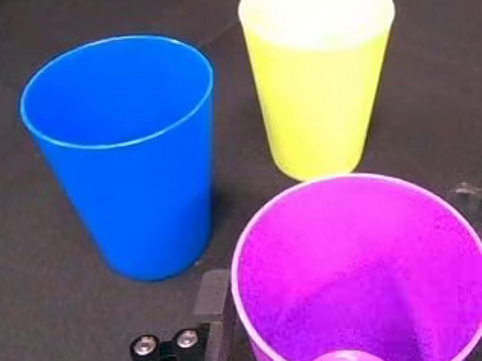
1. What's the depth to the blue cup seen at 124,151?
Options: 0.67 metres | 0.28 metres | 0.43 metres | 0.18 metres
0.18 metres
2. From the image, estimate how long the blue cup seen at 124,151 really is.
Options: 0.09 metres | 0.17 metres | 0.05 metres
0.09 metres
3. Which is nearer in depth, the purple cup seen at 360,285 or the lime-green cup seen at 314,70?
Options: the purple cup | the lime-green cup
the purple cup
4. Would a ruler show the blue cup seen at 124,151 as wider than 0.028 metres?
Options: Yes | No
Yes
